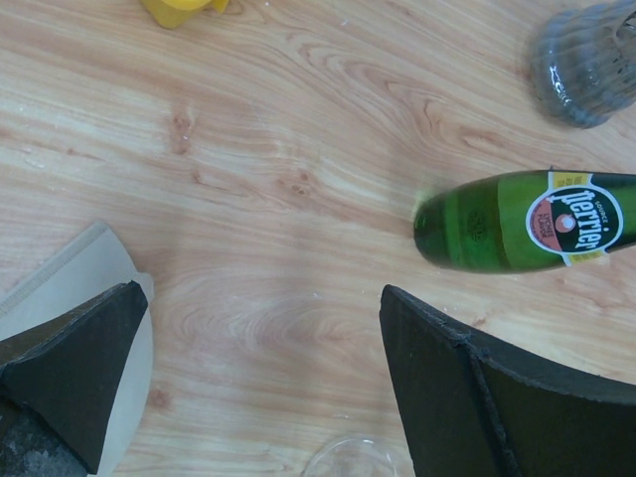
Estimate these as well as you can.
### By how much should the gripper move forward to bring its tips level with the green bottle at <532, 221> in inches? Round it.
3

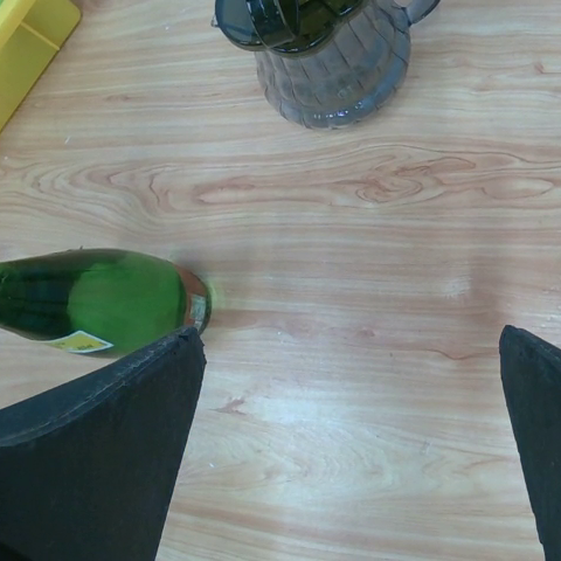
### By how much should the gripper move forward to bring its tips level with the green bottle at <89, 300> in inches? Round it.
3

